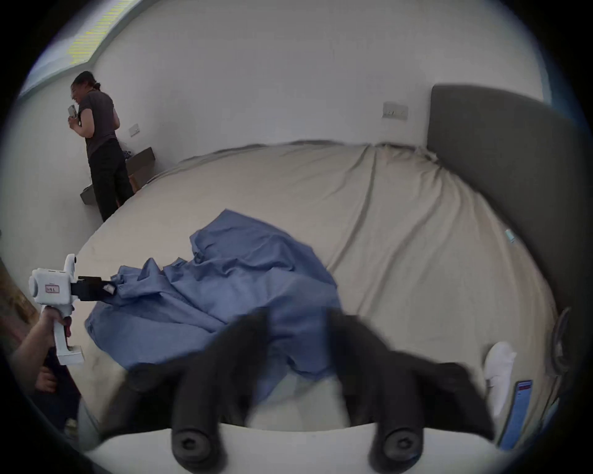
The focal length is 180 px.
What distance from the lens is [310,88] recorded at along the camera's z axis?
83.0 centimetres

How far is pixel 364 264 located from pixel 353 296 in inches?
2.74

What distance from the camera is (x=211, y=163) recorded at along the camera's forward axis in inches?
37.46

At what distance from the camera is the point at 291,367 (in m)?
0.184

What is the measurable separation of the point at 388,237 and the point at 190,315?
0.404 m

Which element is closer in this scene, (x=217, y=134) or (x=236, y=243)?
(x=236, y=243)

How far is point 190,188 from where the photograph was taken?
0.683 m

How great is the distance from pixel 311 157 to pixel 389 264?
673 millimetres

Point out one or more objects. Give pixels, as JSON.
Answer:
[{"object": "dark grey headboard", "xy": [499, 166]}]

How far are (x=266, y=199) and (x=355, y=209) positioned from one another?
0.260 meters

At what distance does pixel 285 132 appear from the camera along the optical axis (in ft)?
3.469

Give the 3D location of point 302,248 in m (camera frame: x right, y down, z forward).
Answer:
(0.011, 0.020, 0.321)

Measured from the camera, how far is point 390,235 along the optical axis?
35.4 cm

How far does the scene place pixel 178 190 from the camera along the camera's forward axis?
68.6 centimetres

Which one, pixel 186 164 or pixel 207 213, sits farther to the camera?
pixel 186 164

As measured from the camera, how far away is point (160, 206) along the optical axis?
0.595 meters

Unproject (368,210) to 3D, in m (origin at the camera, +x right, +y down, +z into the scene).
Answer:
(0.187, -0.070, 0.431)

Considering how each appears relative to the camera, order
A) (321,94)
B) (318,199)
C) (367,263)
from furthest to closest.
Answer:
(321,94) → (318,199) → (367,263)
